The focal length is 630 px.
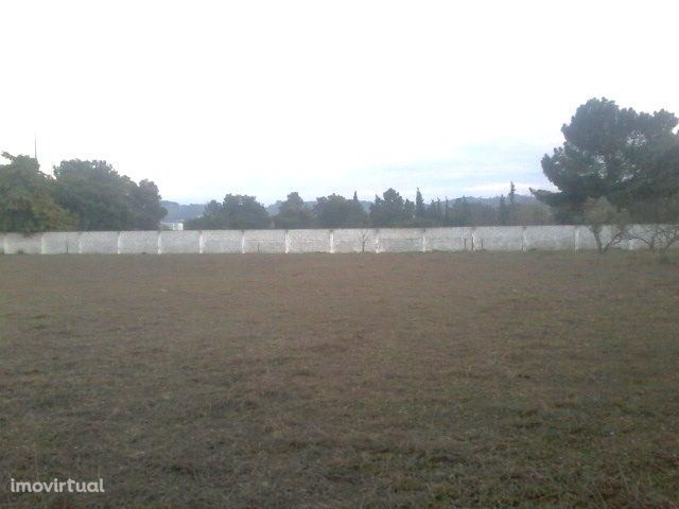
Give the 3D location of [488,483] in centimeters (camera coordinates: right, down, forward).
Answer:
(86, 131, 364)

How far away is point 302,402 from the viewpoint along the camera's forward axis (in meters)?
5.25

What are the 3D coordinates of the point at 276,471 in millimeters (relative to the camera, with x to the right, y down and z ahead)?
(-384, 1321, 3861)

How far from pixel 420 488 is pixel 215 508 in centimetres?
115

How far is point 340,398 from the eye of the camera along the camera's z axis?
534cm

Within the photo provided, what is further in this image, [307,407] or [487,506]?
[307,407]

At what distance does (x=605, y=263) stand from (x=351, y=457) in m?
18.7

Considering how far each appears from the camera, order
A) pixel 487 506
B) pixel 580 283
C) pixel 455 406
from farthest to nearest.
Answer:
pixel 580 283 > pixel 455 406 > pixel 487 506

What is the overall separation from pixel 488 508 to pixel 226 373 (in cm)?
347

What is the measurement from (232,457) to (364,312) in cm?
679

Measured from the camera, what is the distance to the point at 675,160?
106 ft

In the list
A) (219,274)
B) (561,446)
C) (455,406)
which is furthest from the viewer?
(219,274)

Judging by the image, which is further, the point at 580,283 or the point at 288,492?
the point at 580,283

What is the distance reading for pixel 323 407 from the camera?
5098mm

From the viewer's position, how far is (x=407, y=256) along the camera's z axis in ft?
94.1

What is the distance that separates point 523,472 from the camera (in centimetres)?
376

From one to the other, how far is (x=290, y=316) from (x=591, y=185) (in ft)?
92.8

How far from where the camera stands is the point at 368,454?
4086 mm

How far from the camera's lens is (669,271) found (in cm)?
1695

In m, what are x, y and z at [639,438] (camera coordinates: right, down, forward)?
(2.02, 1.24, 4.27)

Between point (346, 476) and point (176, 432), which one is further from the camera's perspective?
point (176, 432)

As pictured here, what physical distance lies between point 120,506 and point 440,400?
2.69 metres

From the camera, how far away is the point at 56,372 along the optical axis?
21.0 feet
